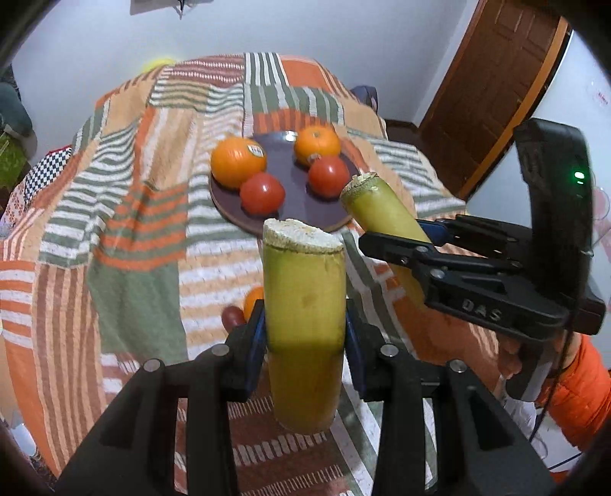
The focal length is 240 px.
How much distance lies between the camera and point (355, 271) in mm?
233

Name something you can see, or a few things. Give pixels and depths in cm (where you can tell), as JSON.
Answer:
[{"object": "wooden door", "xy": [488, 87]}, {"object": "dark purple plate", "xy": [294, 190], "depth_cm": 28.4}]

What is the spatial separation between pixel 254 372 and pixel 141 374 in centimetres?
4.1

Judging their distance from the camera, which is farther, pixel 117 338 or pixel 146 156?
pixel 146 156

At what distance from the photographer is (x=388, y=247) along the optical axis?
5.57 inches

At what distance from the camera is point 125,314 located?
15.3cm

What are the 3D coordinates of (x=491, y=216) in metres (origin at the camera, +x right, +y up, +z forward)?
(1.010, 0.159, 0.985)

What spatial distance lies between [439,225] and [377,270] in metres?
0.092

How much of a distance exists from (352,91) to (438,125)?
3.262 feet

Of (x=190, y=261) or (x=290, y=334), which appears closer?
(x=290, y=334)

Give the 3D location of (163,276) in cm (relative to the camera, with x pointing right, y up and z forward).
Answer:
(-13.9, -2.9, 19.6)

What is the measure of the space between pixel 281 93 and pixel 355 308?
0.472 meters

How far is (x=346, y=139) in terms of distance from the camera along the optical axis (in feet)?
1.255

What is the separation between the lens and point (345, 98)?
0.495 metres

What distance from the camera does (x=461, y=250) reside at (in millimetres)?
274

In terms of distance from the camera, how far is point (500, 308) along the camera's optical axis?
7.4 centimetres

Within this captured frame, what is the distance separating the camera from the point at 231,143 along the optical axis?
0.236 metres
